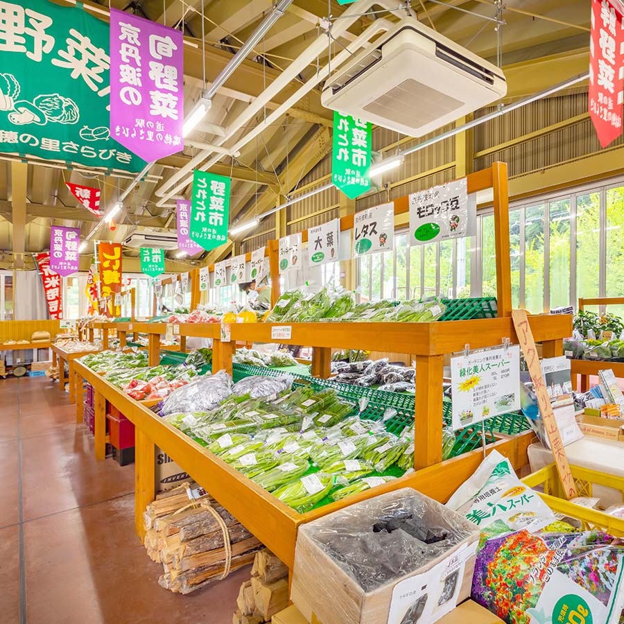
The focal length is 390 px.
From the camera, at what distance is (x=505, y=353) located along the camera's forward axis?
1.42 metres

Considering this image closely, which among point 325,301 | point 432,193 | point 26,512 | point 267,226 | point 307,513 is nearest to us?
point 307,513

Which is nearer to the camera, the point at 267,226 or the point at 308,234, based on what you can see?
the point at 308,234

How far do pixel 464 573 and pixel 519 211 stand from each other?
7805mm

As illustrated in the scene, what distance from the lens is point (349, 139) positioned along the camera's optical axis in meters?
5.24

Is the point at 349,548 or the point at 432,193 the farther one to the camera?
the point at 432,193

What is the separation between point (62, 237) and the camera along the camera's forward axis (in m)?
10.4

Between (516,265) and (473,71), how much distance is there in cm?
533

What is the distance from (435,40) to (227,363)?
2653 mm

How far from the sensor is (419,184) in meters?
8.99

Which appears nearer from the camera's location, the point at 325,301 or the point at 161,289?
the point at 325,301

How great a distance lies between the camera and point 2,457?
172 inches

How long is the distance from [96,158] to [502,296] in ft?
12.4

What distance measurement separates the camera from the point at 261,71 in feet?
21.4

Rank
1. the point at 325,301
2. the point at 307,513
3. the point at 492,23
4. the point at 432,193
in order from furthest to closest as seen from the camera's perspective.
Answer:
the point at 492,23
the point at 325,301
the point at 432,193
the point at 307,513

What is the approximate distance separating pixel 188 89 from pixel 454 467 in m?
9.39

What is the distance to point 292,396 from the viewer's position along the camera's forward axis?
2336mm

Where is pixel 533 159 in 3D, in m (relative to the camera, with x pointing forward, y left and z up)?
(7.05, -3.95, 2.73)

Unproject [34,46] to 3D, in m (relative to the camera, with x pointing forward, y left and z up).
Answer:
(2.91, 2.05, 1.96)

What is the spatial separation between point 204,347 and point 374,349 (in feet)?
9.86

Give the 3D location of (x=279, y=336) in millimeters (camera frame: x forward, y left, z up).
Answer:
(1797, 150, -112)

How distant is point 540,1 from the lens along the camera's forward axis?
505 centimetres

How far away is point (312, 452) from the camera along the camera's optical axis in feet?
5.35
